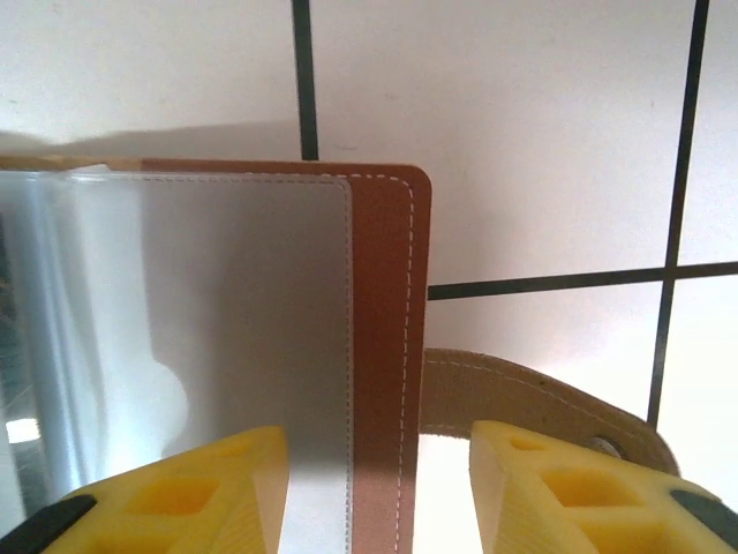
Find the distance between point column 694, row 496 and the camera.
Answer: Roughly 62 mm
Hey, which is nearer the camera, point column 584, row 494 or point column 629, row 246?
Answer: Point column 584, row 494
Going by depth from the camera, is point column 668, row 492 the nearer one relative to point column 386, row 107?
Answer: Yes
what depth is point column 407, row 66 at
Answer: Roughly 104 mm
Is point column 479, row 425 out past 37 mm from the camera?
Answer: Yes
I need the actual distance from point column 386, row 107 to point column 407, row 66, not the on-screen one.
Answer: Roughly 10 mm
